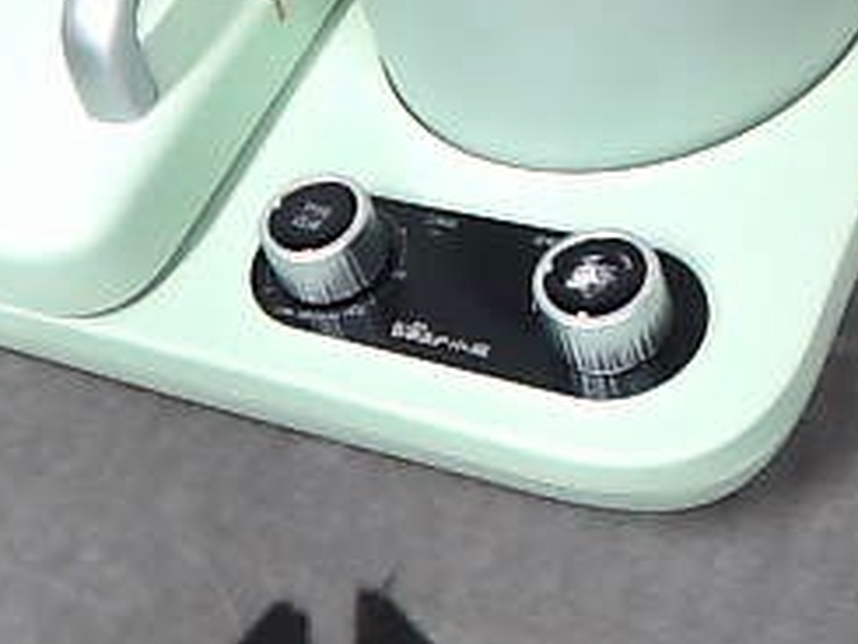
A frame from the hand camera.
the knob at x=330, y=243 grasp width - 3.2 cm
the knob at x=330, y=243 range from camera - 43.6 cm
